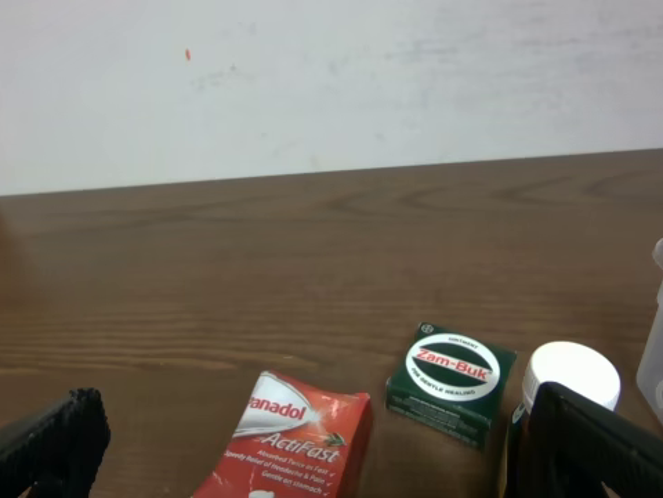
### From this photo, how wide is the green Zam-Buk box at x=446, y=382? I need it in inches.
2.3

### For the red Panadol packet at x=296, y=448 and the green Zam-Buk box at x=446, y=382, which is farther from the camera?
green Zam-Buk box

